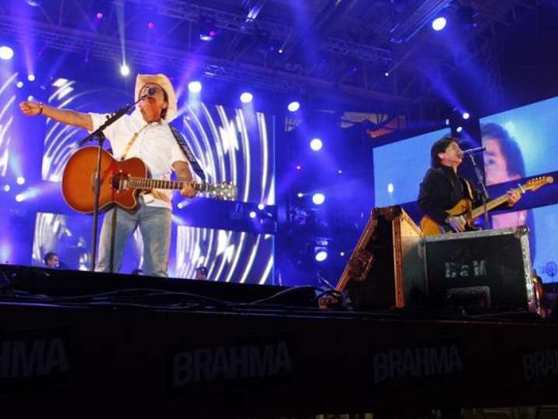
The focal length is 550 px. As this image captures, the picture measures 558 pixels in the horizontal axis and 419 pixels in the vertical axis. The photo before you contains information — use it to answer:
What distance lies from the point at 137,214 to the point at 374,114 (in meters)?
9.96

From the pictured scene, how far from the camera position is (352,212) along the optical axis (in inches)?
496

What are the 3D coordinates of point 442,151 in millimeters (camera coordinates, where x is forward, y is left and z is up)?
(5390, -1603, 568)

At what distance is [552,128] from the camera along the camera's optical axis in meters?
9.07

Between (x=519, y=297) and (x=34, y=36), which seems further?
(x=34, y=36)

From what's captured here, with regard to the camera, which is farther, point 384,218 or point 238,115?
point 238,115

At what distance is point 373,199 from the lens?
488 inches

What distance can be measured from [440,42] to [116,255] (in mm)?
8661

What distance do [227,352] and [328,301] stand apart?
4.59 ft

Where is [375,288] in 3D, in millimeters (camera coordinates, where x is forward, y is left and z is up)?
(2941, -516, -423)

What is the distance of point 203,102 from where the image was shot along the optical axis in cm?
1114

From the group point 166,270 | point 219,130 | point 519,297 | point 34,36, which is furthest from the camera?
point 219,130

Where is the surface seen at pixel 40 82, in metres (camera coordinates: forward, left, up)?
(9.80, 4.26, 2.28)

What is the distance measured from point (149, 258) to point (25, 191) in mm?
5622

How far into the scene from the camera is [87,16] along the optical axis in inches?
377

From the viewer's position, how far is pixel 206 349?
82cm

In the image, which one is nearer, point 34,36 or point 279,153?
point 34,36

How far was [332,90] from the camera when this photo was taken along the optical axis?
11.8m

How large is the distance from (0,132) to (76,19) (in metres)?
2.71

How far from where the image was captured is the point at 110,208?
4680mm

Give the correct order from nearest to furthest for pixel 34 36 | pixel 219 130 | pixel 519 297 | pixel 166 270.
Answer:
pixel 519 297
pixel 166 270
pixel 34 36
pixel 219 130

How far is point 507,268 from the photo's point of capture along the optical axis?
2850mm

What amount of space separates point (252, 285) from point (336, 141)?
1129cm
